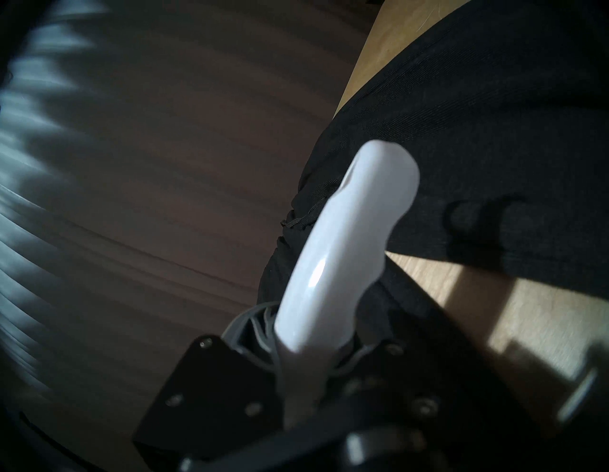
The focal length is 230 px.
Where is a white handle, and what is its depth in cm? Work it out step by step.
Location: (341, 259)
Endpoints: (296, 264), (362, 294)
Apparent size = √((362 - 296)² + (294 - 264)²) = 72 px
Real size ≈ 2.6 cm
Depth = focal length · real size / apparent size = 230 · 2.6 / 72 = 8.3 cm
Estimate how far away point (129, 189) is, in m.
1.016
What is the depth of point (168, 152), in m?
1.014
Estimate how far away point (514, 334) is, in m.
0.070
